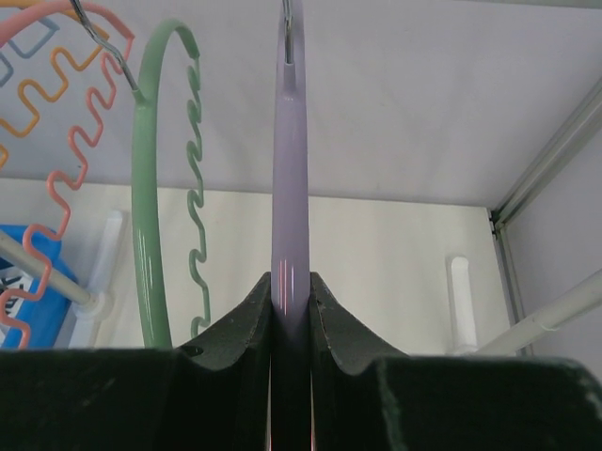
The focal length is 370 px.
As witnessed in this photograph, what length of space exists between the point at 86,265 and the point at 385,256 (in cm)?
54.3

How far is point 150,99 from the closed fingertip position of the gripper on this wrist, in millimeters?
124

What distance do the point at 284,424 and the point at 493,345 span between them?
44.9cm

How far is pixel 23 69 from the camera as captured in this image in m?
0.539

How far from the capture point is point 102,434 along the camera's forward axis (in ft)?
0.096

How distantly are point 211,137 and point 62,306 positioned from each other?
0.368m

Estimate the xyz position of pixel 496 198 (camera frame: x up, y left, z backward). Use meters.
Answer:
(0.058, -0.377, -0.706)

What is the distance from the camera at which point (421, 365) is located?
1.29 inches

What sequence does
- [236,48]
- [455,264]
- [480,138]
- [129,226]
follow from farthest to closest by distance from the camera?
[129,226], [455,264], [480,138], [236,48]

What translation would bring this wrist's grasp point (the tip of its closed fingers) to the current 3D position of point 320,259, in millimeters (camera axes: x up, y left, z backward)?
(-36, -39, -519)

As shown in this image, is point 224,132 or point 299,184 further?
point 224,132

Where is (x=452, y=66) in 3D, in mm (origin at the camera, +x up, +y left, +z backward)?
(215, -201, -483)

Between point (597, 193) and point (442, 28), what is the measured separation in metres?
0.312

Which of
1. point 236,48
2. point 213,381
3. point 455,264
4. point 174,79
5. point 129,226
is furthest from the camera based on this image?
point 129,226

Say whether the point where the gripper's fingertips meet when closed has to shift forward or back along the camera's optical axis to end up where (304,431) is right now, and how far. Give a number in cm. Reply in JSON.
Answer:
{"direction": "back", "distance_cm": 5.1}

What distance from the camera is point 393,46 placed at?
46.7 cm

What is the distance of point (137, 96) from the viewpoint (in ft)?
0.619

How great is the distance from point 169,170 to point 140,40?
268mm

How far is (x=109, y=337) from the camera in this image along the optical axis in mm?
600

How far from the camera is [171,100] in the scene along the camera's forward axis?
1.874 feet

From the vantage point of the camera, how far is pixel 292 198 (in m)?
0.118

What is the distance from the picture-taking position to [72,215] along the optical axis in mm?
718

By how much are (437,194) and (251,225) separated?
36.2cm

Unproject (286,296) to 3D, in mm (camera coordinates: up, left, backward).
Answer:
(-20, 4, -109)

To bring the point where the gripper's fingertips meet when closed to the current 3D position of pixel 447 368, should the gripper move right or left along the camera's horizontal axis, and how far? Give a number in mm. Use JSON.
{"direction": "right", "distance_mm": 17}

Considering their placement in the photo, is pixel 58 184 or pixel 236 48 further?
pixel 58 184

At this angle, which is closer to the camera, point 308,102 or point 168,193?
point 308,102
